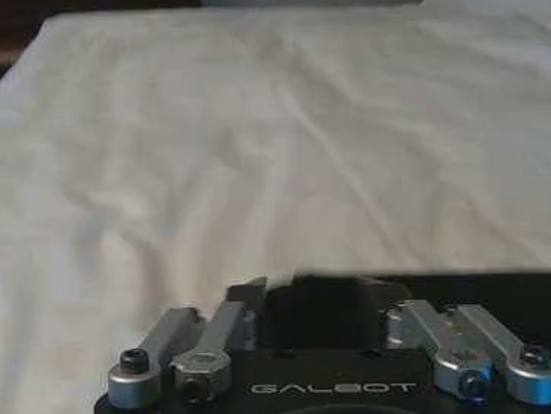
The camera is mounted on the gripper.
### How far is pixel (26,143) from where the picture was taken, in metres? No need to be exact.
approximately 0.64 meters

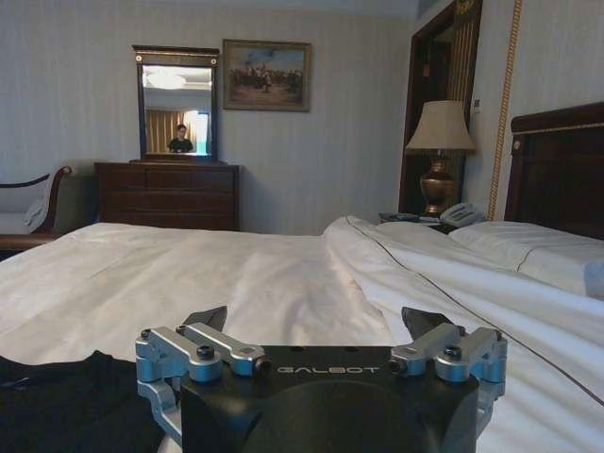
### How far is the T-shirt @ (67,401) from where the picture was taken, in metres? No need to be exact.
approximately 0.49 meters

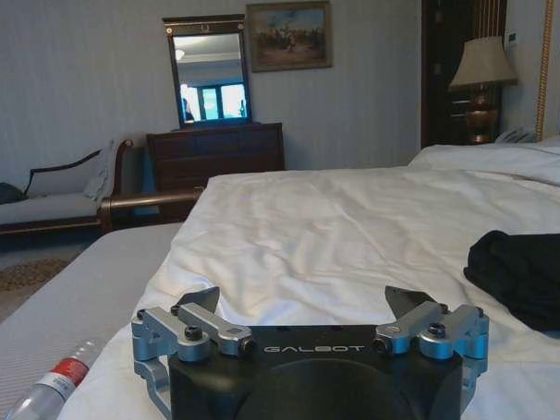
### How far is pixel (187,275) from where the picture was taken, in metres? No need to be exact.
approximately 0.59 meters

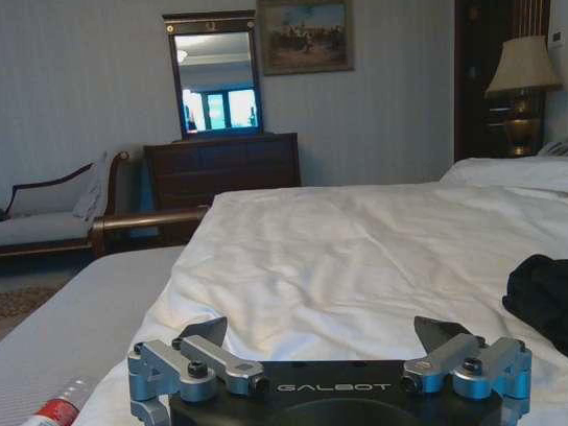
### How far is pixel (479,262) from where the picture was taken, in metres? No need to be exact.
approximately 0.70 meters

